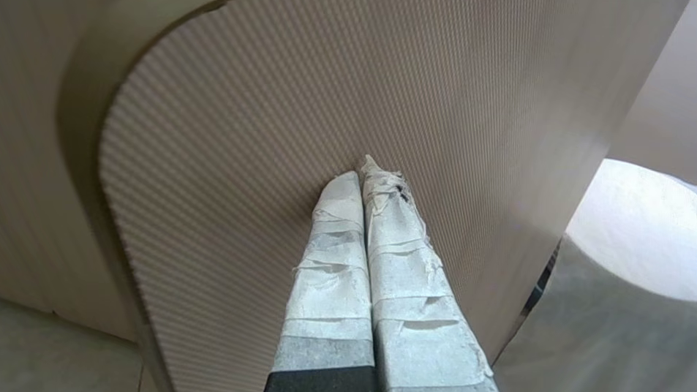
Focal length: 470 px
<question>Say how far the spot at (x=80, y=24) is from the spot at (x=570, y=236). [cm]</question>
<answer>60.8</answer>
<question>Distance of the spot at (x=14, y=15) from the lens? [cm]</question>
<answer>48.7</answer>
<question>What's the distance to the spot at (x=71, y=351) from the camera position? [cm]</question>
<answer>95.1</answer>
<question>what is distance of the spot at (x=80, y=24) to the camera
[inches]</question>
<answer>18.6</answer>
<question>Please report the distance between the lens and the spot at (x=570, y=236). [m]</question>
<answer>0.591</answer>
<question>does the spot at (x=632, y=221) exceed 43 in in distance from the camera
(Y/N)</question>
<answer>N.</answer>
